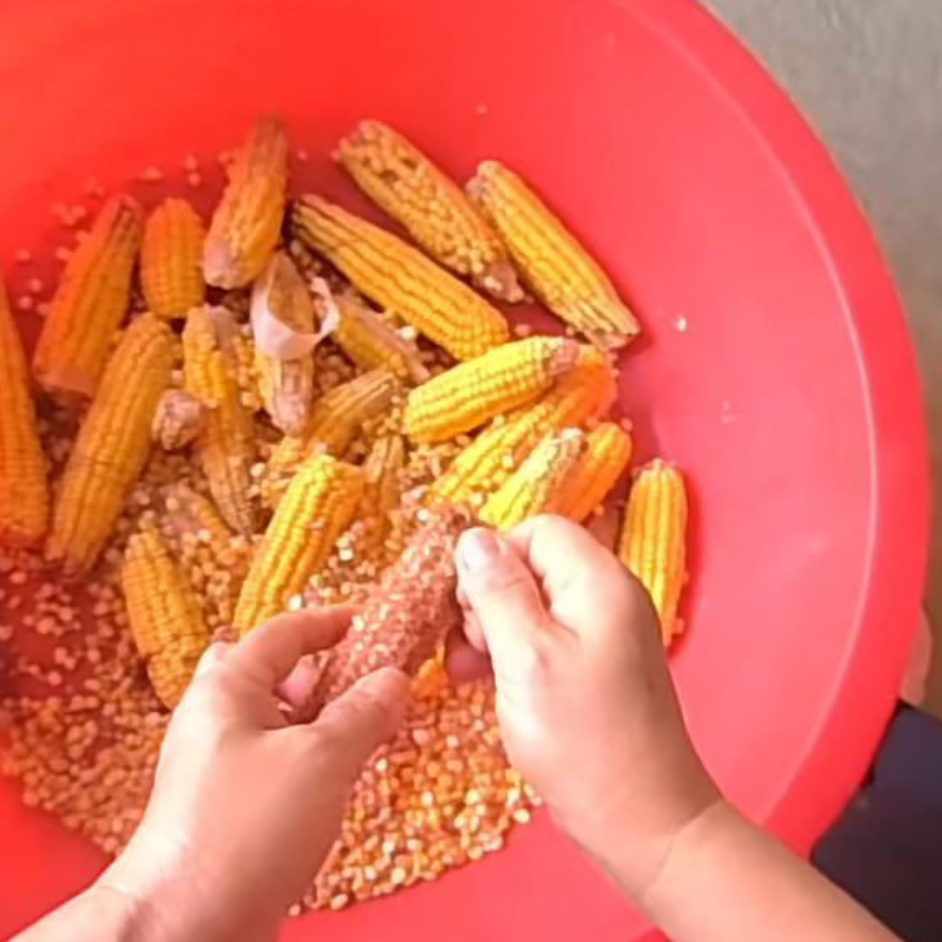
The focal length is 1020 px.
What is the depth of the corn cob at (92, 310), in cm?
68.1
